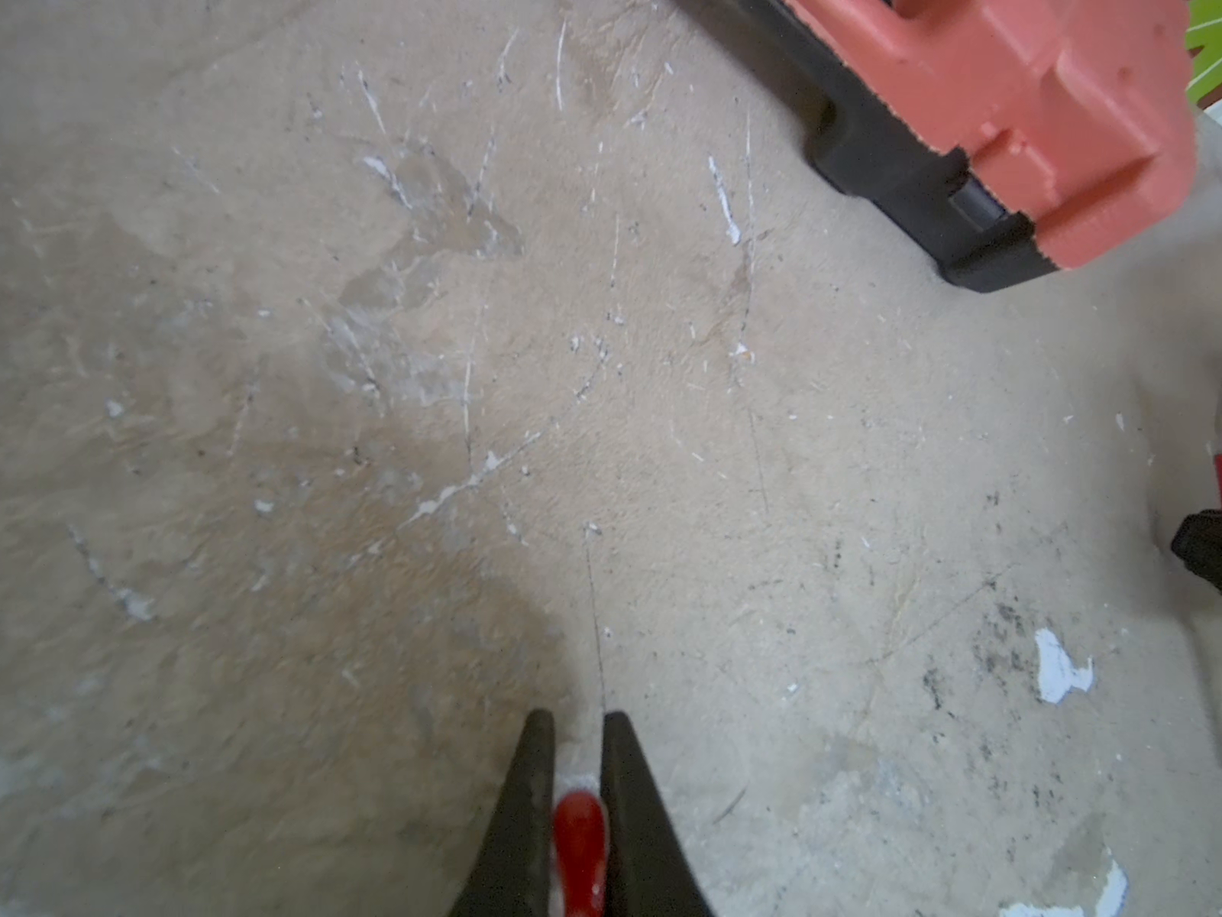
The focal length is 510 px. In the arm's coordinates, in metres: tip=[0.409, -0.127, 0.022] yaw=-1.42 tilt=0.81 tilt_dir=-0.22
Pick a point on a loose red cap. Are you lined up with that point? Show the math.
Loose red cap: at (579, 829)
Where the gripper would land, going straight down: (554, 738)
Error right in the image ≈ -0.005 m, after correcting for the viewing angle (in raw pixels, the point is right of the landing spot)
Error up in the image ≈ -0.006 m
Image right, in the arm's axes = (cos(yaw), sin(yaw)) = (cos(-1.42), sin(-1.42)) = (0.150, -0.989)
Image up, in the arm's axes = (-sin(yaw), cos(yaw)) = (0.989, 0.150)
Move = error right * image right + error up * image up = -0.005 * (0.150, -0.989) + (-0.006) * (0.989, 0.150) = (-0.007, 0.004) m
New position = tip + move = (0.409, -0.127) + (-0.007, 0.004) = (0.402, -0.123) m
Length of the move = sqrt((-0.007)^2 + 0.004^2) = 0.008 m
Lined up (within 0.02 m)? 0.008 < 0.02, so yes
